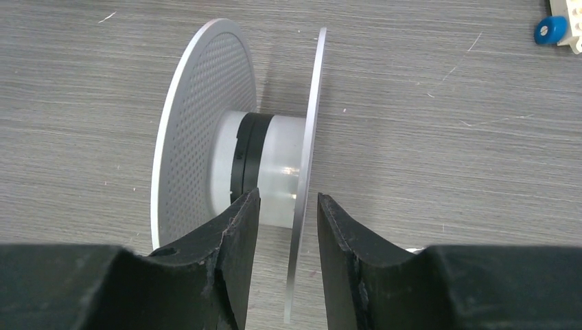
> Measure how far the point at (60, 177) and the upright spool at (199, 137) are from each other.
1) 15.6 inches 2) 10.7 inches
2)
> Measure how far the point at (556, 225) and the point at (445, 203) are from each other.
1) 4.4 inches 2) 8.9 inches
1)
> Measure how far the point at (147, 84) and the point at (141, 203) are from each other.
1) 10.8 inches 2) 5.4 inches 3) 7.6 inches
2)
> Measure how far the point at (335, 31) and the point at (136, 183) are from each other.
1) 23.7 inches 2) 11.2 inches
2)
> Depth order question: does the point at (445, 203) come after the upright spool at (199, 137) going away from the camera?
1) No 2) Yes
2)
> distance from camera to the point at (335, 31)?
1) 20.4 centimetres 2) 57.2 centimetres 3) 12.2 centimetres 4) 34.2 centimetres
4)
